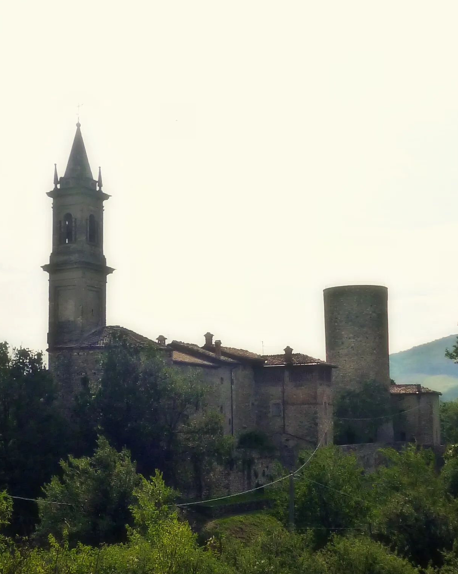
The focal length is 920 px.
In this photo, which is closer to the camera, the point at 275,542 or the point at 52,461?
the point at 275,542

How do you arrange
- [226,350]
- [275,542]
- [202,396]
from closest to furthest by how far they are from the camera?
[275,542], [202,396], [226,350]

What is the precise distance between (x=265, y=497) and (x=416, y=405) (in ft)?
63.4

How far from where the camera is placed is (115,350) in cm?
4139

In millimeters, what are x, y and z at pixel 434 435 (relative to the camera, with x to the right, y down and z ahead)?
(13031, 9367, 60008)

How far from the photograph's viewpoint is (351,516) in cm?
3607

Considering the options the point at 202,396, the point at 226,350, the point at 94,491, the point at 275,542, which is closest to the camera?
the point at 275,542

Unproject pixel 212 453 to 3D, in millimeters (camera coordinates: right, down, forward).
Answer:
(-770, 7446, 41772)

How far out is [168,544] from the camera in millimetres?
26973

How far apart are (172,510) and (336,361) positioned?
29.9 meters

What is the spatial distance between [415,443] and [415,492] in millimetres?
25048

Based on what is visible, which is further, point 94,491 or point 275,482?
point 275,482

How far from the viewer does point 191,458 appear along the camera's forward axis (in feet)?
136

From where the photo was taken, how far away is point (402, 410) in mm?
60144

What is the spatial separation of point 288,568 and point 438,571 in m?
5.01

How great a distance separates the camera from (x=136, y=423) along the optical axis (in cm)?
4040

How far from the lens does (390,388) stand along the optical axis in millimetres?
61318

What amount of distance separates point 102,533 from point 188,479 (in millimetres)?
8767

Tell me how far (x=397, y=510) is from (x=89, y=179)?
97.6 ft

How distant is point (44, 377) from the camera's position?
41729 millimetres

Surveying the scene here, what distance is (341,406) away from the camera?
2336 inches

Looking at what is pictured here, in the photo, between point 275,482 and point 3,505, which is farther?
point 275,482

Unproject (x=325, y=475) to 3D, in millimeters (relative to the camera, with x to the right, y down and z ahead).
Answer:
(3858, 7516, 37675)
